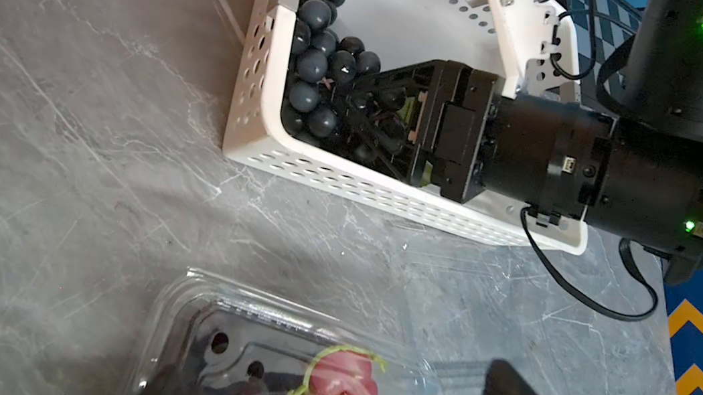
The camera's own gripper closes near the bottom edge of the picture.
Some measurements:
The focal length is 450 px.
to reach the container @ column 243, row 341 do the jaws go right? no
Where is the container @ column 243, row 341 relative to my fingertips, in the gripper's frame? left 0.040 m, down 0.069 m, forward 0.068 m
